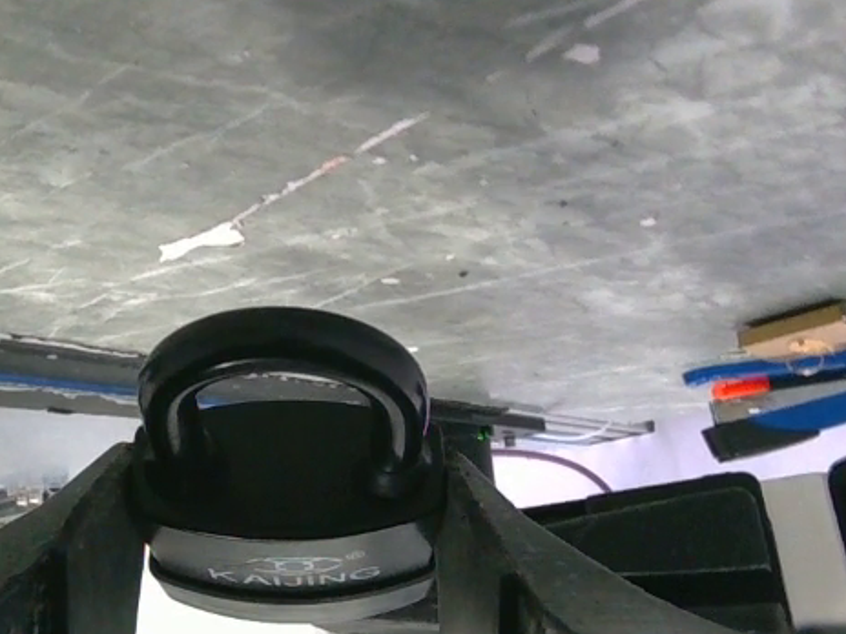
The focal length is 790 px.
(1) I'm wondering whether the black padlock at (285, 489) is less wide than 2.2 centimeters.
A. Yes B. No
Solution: B
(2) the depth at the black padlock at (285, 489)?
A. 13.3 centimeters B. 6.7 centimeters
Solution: A
